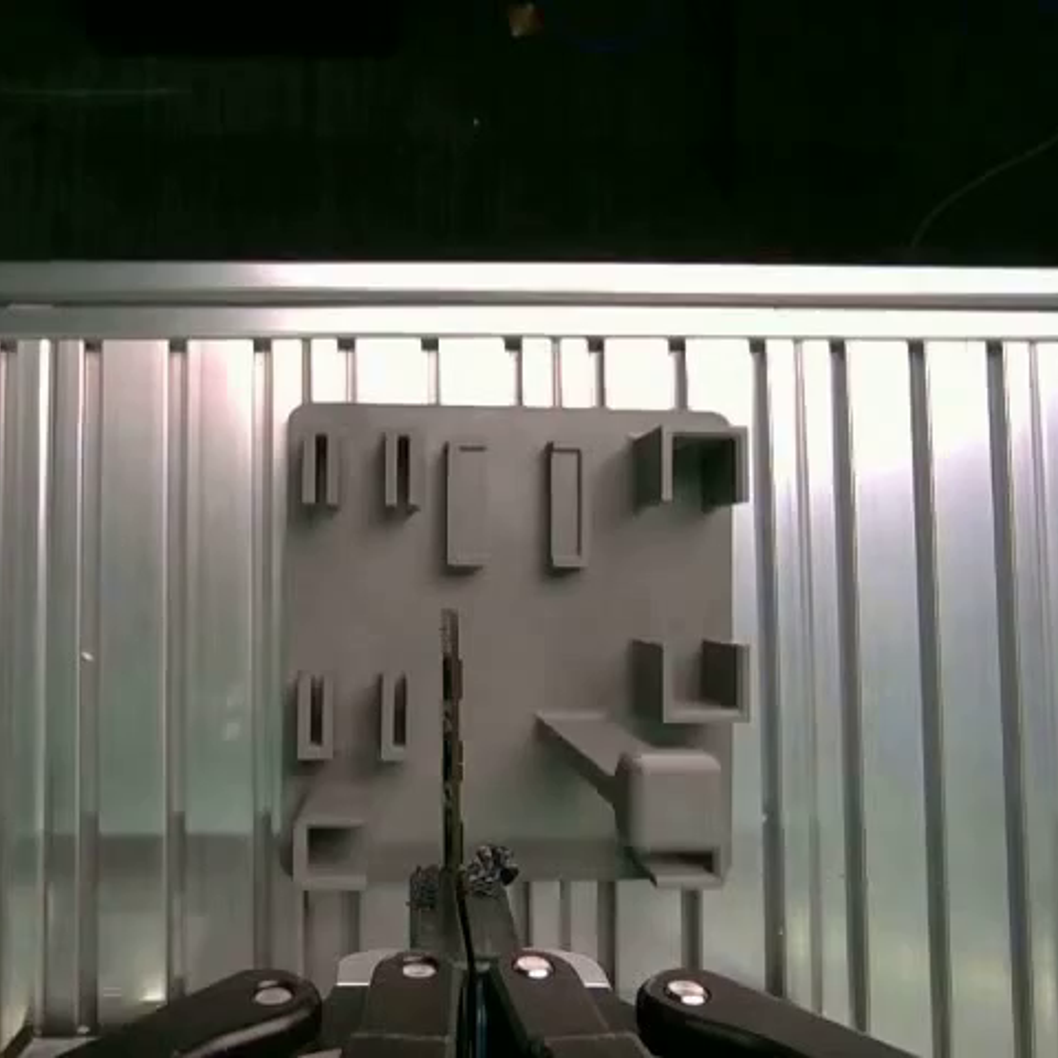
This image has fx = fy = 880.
The breadth of the grey plastic holder plate at [571, 530] is about 20.1 cm.
In this image, the depth of the grey plastic holder plate at [571, 530] is roughly 39.6 cm.
